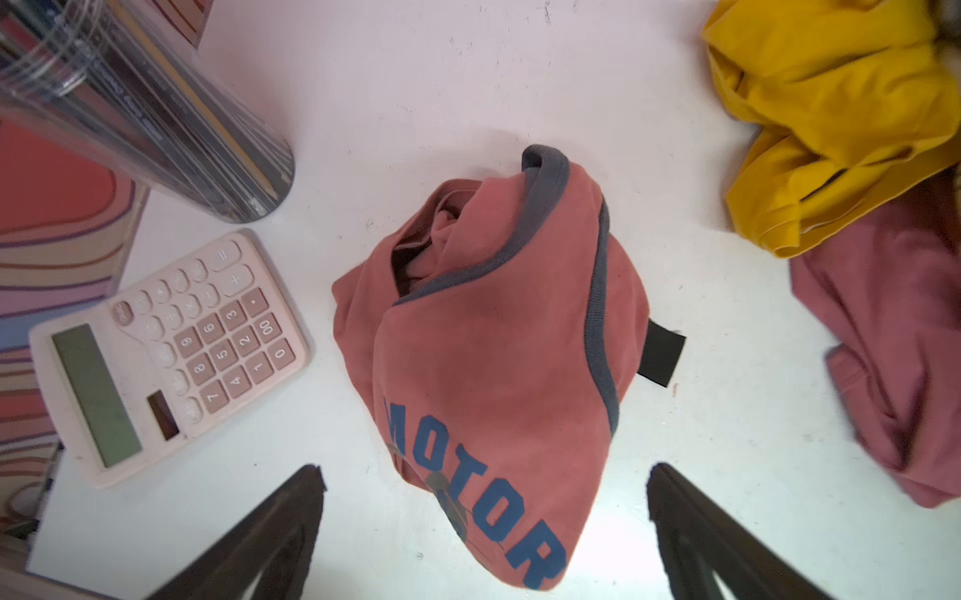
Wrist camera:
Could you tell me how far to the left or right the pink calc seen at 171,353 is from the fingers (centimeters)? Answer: 21.9 centimeters to the left.
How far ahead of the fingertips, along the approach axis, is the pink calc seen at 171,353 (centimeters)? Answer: 13.9 centimeters.
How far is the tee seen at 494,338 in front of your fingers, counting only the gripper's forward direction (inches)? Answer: 3.1 inches.
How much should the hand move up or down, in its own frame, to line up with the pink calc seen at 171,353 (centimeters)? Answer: 5.4 centimeters down.
